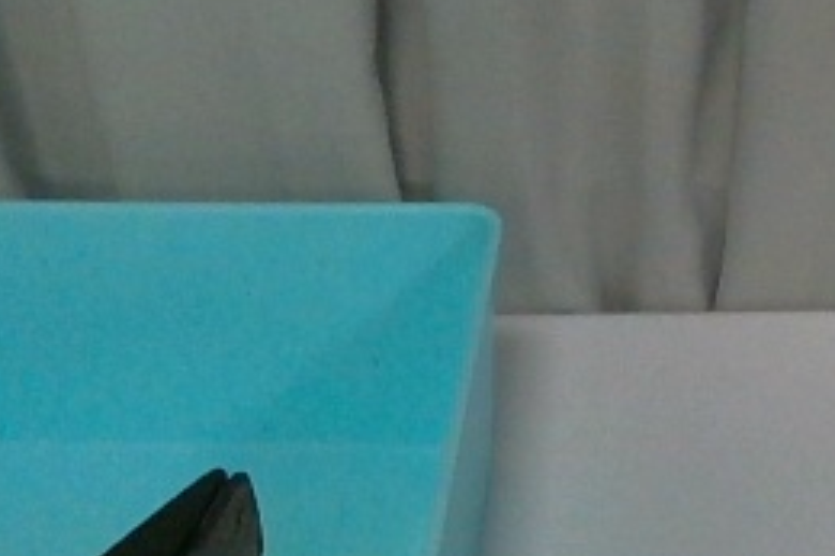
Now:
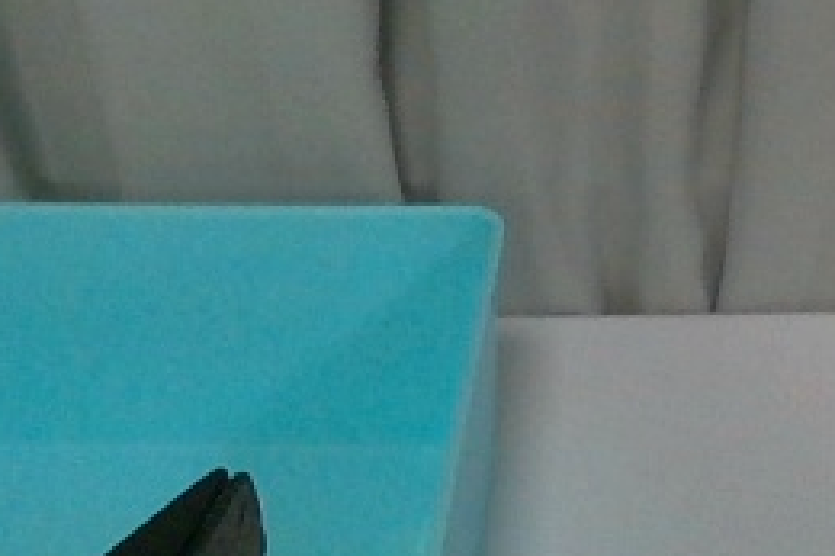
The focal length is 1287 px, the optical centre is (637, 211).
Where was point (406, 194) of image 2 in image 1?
[403, 192]
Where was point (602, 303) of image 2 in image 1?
[600, 301]
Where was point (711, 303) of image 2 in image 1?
[709, 301]
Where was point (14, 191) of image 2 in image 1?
[9, 189]
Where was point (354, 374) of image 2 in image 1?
[352, 372]
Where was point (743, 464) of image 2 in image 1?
[741, 462]
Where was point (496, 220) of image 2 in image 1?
[493, 217]
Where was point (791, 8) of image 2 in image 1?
[789, 5]
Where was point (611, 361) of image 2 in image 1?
[609, 359]
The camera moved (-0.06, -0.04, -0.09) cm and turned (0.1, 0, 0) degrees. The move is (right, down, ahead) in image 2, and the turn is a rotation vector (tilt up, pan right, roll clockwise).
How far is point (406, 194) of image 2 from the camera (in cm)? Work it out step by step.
Same point in image 1: (403, 192)
Lens distortion: small
Corrected for the turn = (403, 192) rotated by (-0.1, 0, 0) degrees = (403, 194)
Shift in x = 403 − 406 = -3 px, too small to triangulate
Depth by eye ≈ 49.8 cm
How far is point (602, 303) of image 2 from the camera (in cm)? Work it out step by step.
Same point in image 1: (600, 301)
Lens distortion: small
Corrected for the turn = (600, 301) rotated by (-0.1, 0, 0) degrees = (600, 303)
Shift in x = 600 − 602 = -2 px, too small to triangulate
Depth by eye ≈ 53.7 cm
